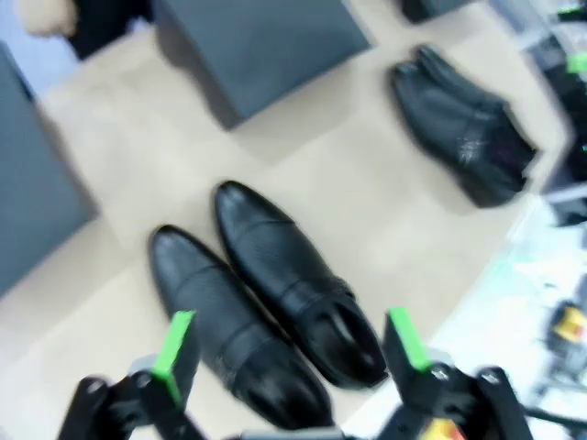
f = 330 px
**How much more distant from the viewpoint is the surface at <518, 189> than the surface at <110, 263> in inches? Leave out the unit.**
2.7

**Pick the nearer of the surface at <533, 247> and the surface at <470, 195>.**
surface at <470, 195>

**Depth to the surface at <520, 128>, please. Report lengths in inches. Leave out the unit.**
15.9

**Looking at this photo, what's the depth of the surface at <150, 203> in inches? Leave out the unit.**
13.8

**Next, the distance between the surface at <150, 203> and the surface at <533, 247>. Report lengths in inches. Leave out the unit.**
31.9

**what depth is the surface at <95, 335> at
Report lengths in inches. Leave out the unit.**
12.2

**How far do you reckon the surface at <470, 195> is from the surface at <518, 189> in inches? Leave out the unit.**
3.3

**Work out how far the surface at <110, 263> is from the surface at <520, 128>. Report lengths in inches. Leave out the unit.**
22.9

